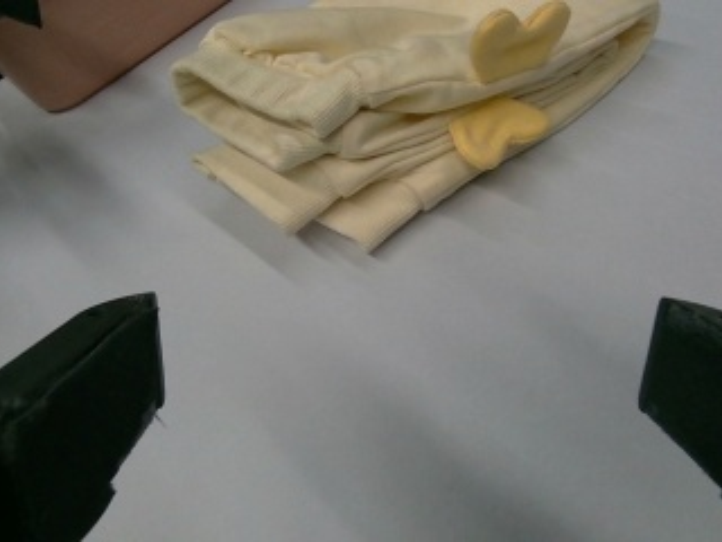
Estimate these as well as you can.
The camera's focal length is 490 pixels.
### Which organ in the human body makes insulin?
The pancreas makes insulin.

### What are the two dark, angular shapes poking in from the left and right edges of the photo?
They are the jaws of the gripper.

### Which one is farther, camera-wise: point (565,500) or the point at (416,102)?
The point at (416,102).

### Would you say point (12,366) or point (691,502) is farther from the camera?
Point (691,502).

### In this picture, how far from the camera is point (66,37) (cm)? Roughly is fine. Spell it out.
Thirty-five centimetres.

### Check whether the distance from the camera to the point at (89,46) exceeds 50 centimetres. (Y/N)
N.

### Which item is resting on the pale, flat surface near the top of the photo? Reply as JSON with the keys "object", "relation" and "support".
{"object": "folded garment", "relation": "on", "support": "light grey surface"}

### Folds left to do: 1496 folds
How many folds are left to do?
There are 1496 folds left to do.

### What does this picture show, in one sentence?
A folded pale yellow garment with ribbed edges lies on a light grey surface, with a pinkish-brown object in the top left corner and two dark gripper jaws at the sides.

